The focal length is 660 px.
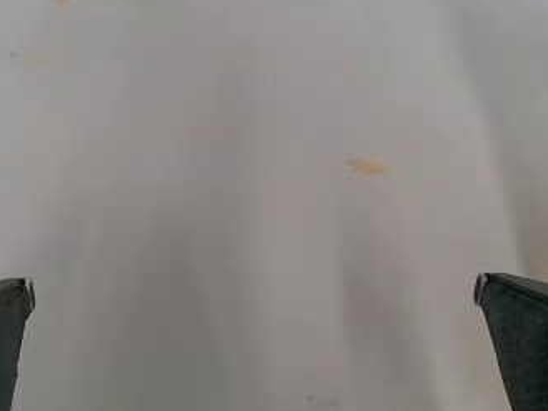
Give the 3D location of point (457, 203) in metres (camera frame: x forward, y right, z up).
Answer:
(0.193, 0.052, 0.000)

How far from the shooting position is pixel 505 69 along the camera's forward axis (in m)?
0.246

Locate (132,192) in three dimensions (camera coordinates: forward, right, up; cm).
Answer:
(19.2, -4.2, 0.4)

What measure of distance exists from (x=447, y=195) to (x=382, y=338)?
2.20 inches

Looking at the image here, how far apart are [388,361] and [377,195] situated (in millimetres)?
56

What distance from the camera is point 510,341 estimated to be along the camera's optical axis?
95 mm

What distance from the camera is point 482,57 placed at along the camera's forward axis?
0.825ft

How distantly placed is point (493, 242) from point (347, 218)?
0.132 ft

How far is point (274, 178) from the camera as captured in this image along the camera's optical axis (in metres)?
0.198

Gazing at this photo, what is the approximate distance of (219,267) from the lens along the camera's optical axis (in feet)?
0.559

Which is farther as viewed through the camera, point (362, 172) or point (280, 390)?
point (362, 172)

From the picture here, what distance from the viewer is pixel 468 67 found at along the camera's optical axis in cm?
24.7

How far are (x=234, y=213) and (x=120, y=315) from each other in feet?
0.151

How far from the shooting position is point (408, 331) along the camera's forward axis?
16.1 cm

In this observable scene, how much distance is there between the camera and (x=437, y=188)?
197mm

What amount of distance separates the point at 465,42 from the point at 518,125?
52mm

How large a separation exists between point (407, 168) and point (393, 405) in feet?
0.267

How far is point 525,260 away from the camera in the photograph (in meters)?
0.181

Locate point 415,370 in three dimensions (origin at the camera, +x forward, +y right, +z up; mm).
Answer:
(153, 33, -39)
